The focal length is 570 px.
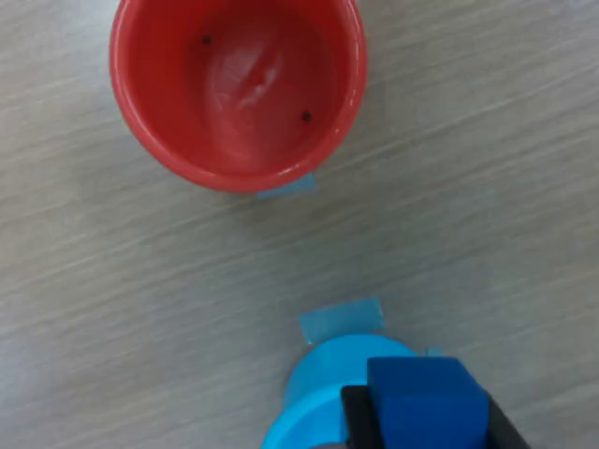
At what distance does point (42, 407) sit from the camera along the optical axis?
32.1cm

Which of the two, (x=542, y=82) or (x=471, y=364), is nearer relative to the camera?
(x=542, y=82)

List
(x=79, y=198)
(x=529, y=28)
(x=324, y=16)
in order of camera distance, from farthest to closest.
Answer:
(x=79, y=198), (x=529, y=28), (x=324, y=16)

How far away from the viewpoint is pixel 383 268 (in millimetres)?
301

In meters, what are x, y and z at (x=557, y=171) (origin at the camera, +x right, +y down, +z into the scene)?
(0.129, -0.027, 0.288)

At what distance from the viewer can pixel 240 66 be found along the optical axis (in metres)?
0.280

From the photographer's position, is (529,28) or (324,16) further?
(529,28)

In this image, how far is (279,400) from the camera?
1.035 ft

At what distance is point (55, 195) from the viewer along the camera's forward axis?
0.300 m

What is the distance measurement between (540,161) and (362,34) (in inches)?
5.13

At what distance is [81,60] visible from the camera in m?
0.288

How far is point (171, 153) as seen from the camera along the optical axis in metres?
0.220

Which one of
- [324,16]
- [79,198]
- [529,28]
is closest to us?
[324,16]

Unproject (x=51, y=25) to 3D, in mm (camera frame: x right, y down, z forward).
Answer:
(-122, -99, 285)

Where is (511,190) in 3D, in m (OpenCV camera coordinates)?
(0.107, -0.018, 0.291)

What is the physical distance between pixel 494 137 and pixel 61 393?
0.881 feet

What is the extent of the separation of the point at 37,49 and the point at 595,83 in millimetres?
274

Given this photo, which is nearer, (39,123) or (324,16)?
(324,16)

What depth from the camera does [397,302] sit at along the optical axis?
304 millimetres

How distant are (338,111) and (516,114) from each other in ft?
0.374

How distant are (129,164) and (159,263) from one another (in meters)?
0.054

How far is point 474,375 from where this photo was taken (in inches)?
12.17

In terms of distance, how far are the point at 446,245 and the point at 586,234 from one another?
7.0 cm
